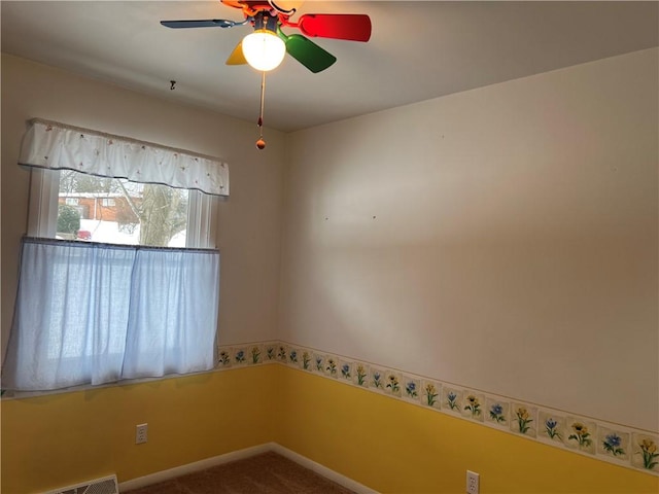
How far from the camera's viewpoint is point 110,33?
2064 mm

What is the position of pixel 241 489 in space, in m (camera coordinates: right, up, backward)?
(-0.55, -1.51, -2.87)

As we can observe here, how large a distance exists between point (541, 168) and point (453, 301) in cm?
81

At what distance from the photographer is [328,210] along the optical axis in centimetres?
327

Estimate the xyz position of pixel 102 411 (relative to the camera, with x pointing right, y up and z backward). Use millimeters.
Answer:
(-1313, -950, -2676)

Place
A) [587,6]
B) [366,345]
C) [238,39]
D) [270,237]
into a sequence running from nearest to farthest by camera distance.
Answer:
[587,6] < [238,39] < [366,345] < [270,237]

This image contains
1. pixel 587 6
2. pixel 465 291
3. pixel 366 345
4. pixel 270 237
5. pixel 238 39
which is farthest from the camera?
pixel 270 237

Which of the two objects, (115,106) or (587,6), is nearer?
(587,6)

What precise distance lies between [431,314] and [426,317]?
0.13ft

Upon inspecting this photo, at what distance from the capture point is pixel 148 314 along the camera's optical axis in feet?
9.15

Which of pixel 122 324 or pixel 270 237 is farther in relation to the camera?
pixel 270 237

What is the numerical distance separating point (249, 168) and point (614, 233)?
2347mm

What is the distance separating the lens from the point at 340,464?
305 cm

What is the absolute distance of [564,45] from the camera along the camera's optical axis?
1.98 meters

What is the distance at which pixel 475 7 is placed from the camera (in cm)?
172

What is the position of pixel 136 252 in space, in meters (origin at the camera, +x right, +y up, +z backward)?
(-1.14, -0.03, -2.73)

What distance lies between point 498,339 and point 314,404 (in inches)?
58.1

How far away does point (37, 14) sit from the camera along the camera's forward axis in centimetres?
193

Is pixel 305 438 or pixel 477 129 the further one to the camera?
pixel 305 438

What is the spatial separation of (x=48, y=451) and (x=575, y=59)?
3.29 metres

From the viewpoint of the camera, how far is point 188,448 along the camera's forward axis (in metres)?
3.04

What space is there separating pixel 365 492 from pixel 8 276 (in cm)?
238

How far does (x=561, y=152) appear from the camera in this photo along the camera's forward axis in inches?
85.8
